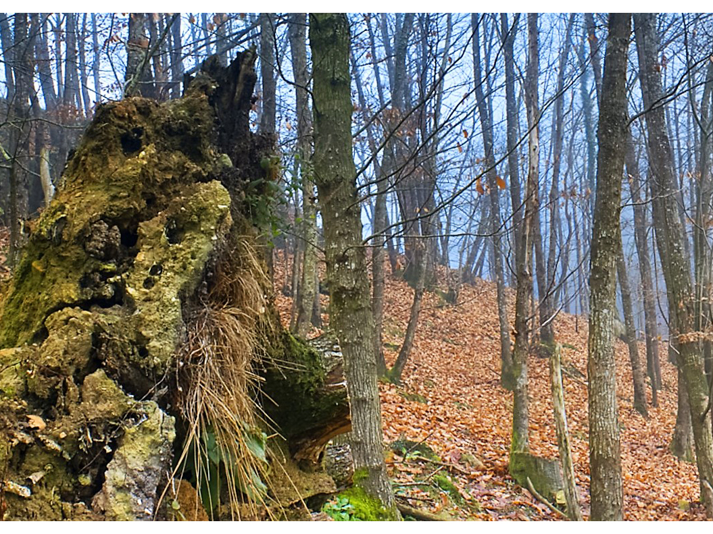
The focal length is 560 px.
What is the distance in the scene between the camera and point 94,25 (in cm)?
1300

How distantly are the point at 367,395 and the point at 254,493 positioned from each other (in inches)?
51.2

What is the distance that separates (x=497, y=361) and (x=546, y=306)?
6.59 feet

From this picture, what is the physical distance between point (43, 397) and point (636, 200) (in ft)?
39.6

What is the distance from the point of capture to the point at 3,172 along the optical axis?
11.2 m

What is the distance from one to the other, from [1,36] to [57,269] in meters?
8.18

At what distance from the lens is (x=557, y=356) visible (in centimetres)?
510

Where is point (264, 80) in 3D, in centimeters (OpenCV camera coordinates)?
(-134, -276, 844)

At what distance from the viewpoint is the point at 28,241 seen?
247 centimetres

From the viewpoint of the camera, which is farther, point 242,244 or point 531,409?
point 531,409

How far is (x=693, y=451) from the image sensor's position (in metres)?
8.43

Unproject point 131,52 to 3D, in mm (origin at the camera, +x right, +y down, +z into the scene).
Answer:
(-2766, -2651, 7200)

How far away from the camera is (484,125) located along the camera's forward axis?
393 inches

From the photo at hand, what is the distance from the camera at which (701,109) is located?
8.60 meters

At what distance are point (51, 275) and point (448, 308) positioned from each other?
1288 cm

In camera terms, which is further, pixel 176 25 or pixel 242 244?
pixel 176 25

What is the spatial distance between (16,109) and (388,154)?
5603mm

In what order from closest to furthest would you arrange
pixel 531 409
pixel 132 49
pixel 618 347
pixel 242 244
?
pixel 242 244 < pixel 132 49 < pixel 531 409 < pixel 618 347

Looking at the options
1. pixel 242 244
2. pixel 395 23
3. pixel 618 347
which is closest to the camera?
pixel 242 244

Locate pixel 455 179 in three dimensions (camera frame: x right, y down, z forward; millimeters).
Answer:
(2238, -1971, 12480)

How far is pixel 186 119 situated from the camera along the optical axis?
269cm

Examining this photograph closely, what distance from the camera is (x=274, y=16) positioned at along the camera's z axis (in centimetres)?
456

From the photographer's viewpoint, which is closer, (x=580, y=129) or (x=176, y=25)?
(x=176, y=25)
